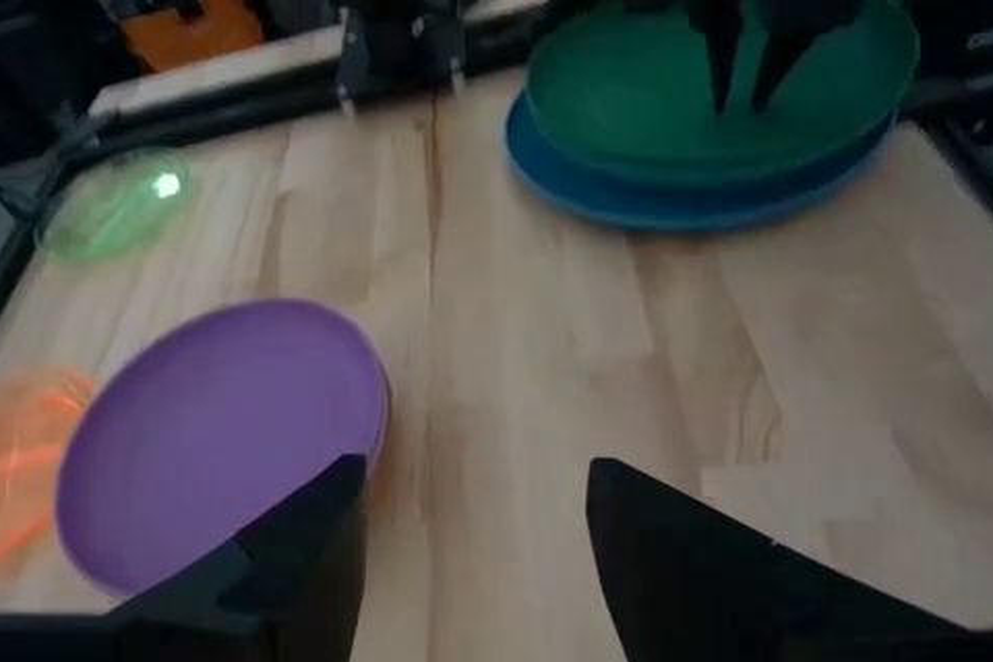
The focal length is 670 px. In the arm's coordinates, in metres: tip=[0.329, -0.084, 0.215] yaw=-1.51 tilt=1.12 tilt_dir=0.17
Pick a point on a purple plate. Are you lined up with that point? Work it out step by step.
Purple plate: at (247, 400)
Spot straight below the gripper: below the image
Gap right in the image ≈ -0.167 m
Gap up in the image ≈ 0.215 m
Image right, in the arm's axes = (cos(yaw), sin(yaw)) = (cos(-1.51), sin(-1.51)) = (0.061, -0.998)
Image up, in the arm's axes = (-sin(yaw), cos(yaw)) = (0.998, 0.061)
Move = gap right × image right + gap up × image up = -0.167 × (0.061, -0.998) + 0.215 × (0.998, 0.061) = (0.204, 0.180) m
Target = tip + move = (0.329, -0.084) + (0.204, 0.180) = (0.533, 0.096) m
Length of the move = √(0.204² + 0.180²) = 0.272 m
Lined up (within 0.02 m)? 0.272 ≥ 0.02, so no
